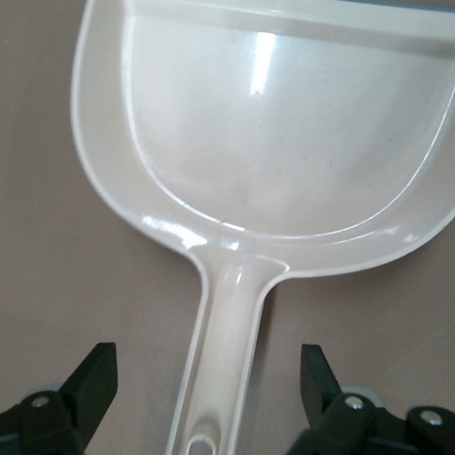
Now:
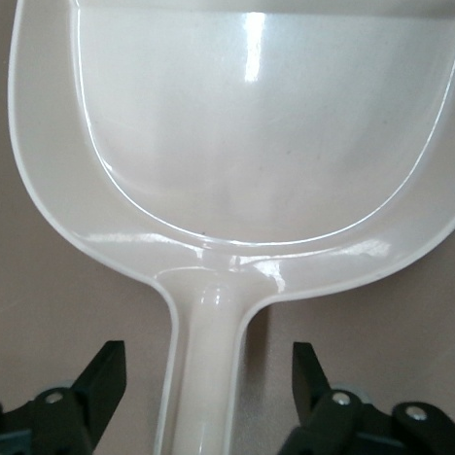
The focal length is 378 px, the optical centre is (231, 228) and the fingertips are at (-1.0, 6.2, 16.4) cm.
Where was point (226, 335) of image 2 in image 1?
[245, 306]
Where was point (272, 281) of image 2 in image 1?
[286, 261]
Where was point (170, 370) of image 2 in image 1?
[196, 336]
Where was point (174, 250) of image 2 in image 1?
[198, 232]
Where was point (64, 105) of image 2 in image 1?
[112, 98]
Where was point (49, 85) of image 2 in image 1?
[102, 79]
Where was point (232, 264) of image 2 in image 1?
[249, 250]
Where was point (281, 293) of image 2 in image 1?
[293, 271]
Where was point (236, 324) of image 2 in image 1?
[255, 295]
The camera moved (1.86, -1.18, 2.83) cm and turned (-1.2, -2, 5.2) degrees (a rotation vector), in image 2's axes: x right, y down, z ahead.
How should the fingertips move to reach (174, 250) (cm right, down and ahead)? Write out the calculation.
Match in image 1: (198, 232)
Lens distortion: small
With the camera's turn undone = (198, 232) rotated by (1.2, 2, -5.2) degrees = (211, 226)
Disparity in x = 211 - 174 = 37 px
Pixels from centre = 211 - 231 = -20 px
Depth = (focal length × move right - pixels from centre × move ahead) / disparity = (378 × 1.86 - (-20) × 2.83) / 37 = (703.08 - (-56.6)) / 37 = 759.68 / 37 = 20.5 cm
Right of the camera = (x - centre x) × depth / focal length = (174 - 231) × 20.5 / 378 = -3.1 cm
Down from the camera = (y - centre y) × depth / focal length = (250 - 228) × 20.5 / 378 = 1.2 cm
Offset = (right, down, depth) - fingertips = (-3.1, 1.2, 20.5) - (-1.0, 6.2, 16.4) = (-2.1, -5.0, 4.1) cm
Would closing now pinch that exact spot? no
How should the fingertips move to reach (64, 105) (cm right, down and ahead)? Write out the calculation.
Match in image 1: (112, 98)
Lens distortion: small
With the camera's turn undone = (112, 98) rotated by (1.2, 2, -5.2) degrees = (114, 101)
Disparity in x = 114 - 64 = 50 px
Pixels from centre = 114 - 231 = -117 px
Depth = (focal length × move right - pixels from centre × move ahead) / disparity = (378 × 1.86 - (-117) × 2.83) / 50 = (703.08 - (-331.11)) / 50 = 1034.19 / 50 = 20.7 cm
Right of the camera = (x - centre x) × depth / focal length = (64 - 231) × 20.7 / 378 = -9.1 cm
Down from the camera = (y - centre y) × depth / focal length = (105 - 228) × 20.7 / 378 = -6.7 cm
Offset = (right, down, depth) - fingertips = (-9.1, -6.7, 20.7) - (-1.0, 6.2, 16.4) = (-8.1, -12.9, 4.3) cm
Would closing now pinch that exact spot? no
